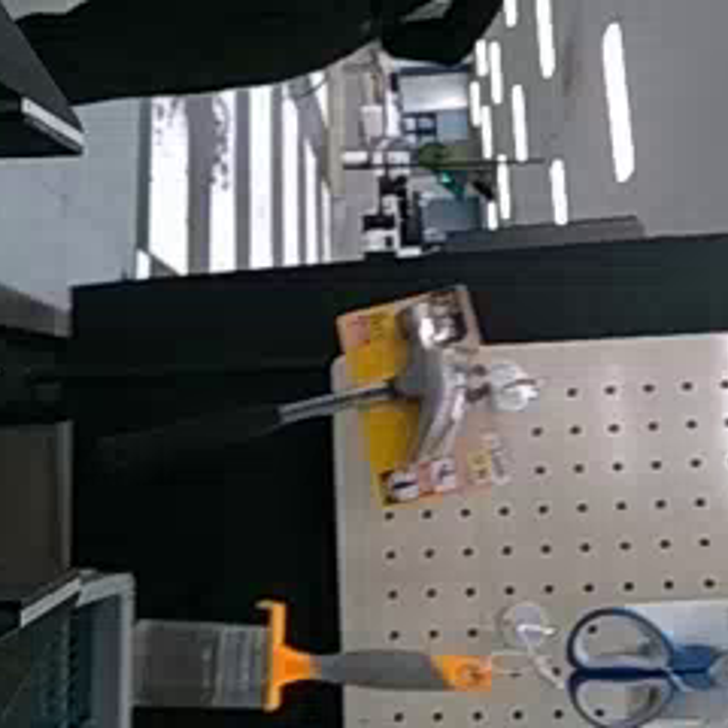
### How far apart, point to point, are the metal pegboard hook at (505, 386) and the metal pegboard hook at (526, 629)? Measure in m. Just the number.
0.179

